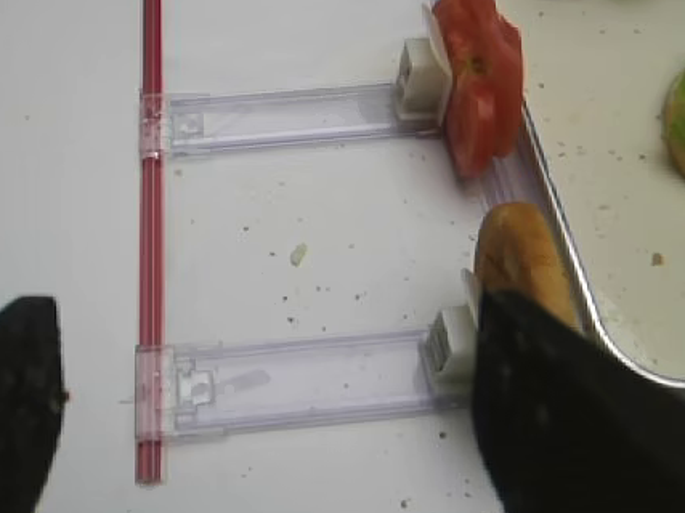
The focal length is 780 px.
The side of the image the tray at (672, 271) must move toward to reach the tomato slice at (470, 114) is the left.
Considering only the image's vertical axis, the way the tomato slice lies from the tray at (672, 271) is up.
